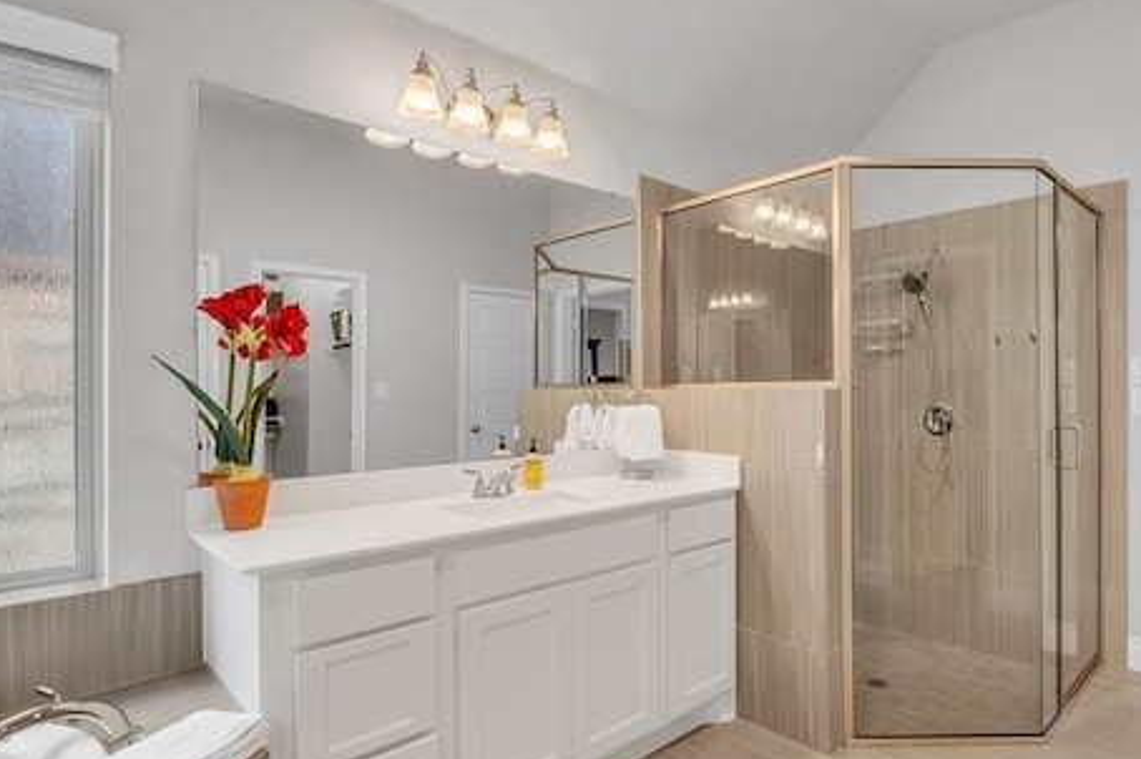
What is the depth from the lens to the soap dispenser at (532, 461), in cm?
250.6
